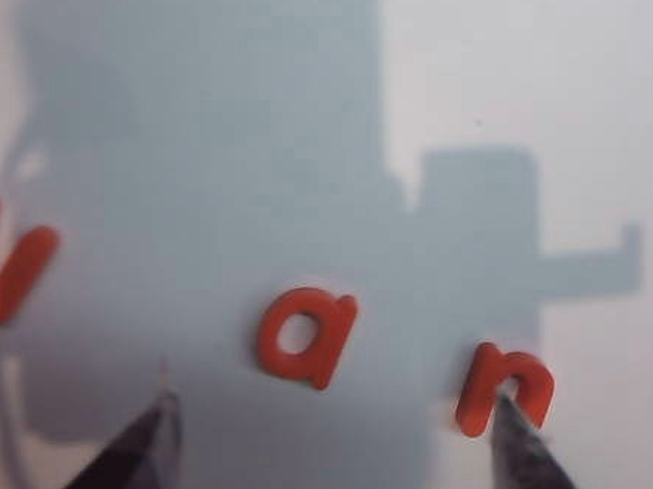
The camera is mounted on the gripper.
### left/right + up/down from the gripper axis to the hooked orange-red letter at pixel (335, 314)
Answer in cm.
0.8 to the left; 4.2 down

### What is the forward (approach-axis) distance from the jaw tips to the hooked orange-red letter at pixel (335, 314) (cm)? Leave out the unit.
5.9

